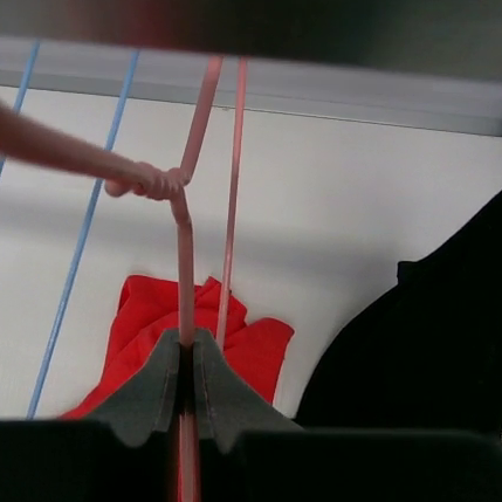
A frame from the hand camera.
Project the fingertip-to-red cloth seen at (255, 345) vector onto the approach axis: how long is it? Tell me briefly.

Roughly 17.6 cm.

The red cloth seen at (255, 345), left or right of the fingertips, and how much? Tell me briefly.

Maybe 6.9 cm to the right.

